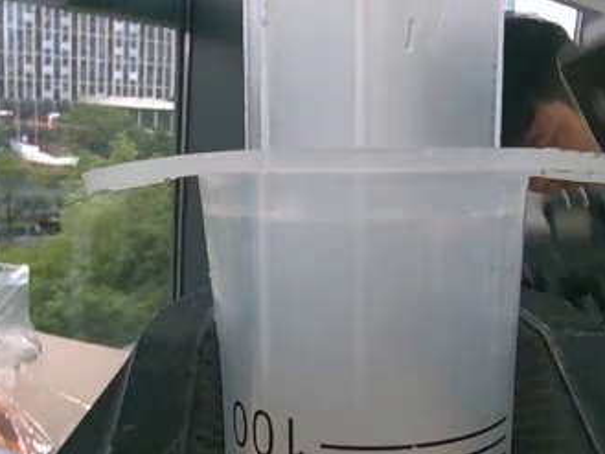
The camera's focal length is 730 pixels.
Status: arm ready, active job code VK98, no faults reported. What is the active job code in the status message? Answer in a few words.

VK98

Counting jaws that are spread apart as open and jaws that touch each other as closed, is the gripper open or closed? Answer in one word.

Open

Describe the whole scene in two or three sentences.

A large translucent syringe with black markings stands upright between two dark gripper jaws, with its flange spreading out to both sides. On the left, a window looks out on green trees and a pale building, with a light surface and some clear plastic wrapping below it. The right side of the background is dark and blurry, and part of a person seems to be visible there.

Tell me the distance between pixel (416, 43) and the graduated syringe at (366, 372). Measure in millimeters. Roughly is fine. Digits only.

34

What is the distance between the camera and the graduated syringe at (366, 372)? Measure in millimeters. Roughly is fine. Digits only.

71

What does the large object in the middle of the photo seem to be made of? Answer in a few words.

Translucent plastic

